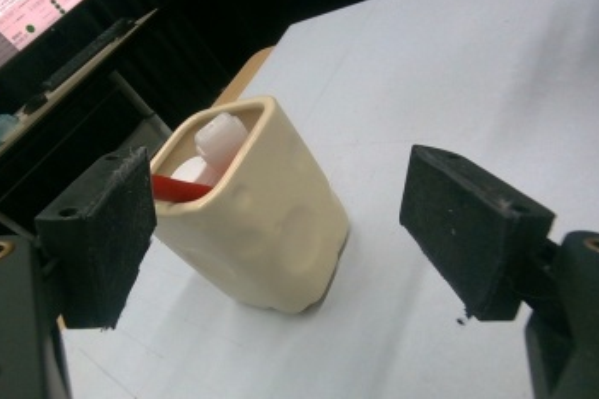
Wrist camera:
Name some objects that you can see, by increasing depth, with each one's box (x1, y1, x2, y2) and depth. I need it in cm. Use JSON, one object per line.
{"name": "red stick", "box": [152, 174, 212, 203], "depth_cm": 16.7}
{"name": "white plastic object", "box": [195, 113, 247, 174], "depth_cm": 17.3}
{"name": "white plastic object", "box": [152, 95, 350, 312], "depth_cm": 18.2}
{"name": "white plastic object", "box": [171, 155, 220, 186], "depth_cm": 19.6}
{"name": "black keyboard", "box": [41, 17, 135, 92], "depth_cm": 136.1}

